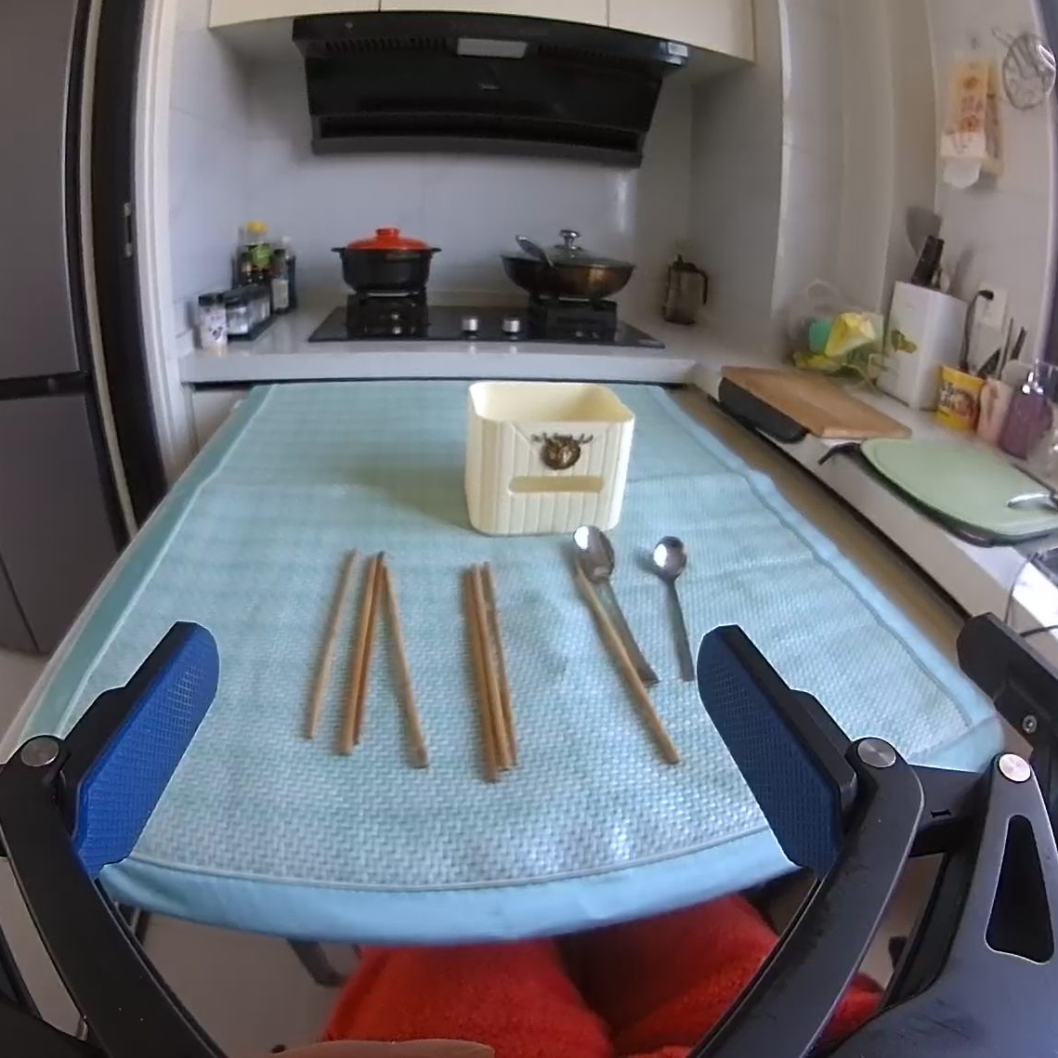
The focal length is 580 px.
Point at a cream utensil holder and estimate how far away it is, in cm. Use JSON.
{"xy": [549, 448], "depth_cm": 55.1}
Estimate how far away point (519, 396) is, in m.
0.658
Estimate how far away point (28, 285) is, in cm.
87.9
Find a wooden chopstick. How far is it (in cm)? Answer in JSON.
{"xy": [606, 628], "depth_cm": 45.2}
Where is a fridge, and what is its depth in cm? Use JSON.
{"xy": [6, 473], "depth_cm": 103.5}
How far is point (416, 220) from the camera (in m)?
1.492
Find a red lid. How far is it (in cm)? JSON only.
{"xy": [389, 242], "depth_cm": 122.6}
